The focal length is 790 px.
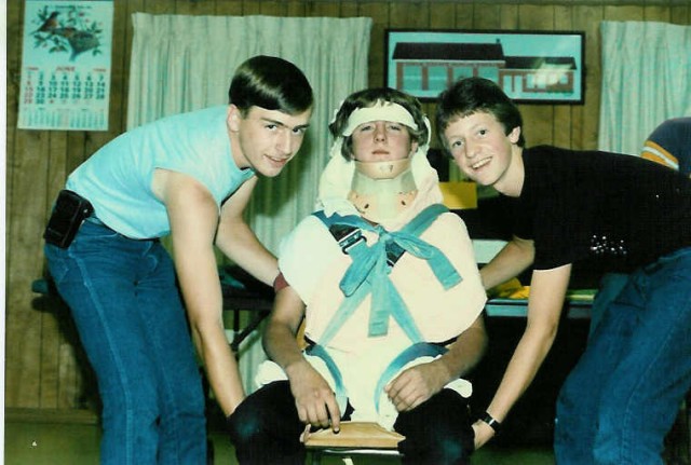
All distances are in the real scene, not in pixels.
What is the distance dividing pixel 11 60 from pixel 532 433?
388 centimetres

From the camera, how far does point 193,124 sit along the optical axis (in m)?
2.10

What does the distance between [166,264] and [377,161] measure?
0.72 meters

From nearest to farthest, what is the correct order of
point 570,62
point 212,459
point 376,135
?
point 376,135 < point 212,459 < point 570,62

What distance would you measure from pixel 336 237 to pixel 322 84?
290 cm

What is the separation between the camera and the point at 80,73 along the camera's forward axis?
16.3ft

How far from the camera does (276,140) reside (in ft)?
6.57

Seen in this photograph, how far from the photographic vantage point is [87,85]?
4973 millimetres

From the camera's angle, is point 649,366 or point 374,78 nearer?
point 649,366

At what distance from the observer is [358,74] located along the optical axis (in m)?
4.87

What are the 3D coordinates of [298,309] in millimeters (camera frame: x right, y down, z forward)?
(-127, 207, 2125)

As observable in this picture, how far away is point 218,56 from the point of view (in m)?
4.90

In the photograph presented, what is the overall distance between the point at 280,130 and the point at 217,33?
10.2ft

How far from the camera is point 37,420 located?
4.84 m

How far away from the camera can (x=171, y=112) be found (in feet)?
16.1

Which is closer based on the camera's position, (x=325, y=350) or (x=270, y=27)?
(x=325, y=350)

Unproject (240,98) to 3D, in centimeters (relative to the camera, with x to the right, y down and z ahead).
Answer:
(-27, -34, 201)

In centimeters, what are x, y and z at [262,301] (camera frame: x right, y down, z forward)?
(-32, 26, 301)

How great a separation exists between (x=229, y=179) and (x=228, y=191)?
54 millimetres

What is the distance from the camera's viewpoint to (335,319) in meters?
2.06

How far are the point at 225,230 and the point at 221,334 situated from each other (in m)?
0.58

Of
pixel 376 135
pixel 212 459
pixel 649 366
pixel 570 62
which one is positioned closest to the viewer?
pixel 649 366
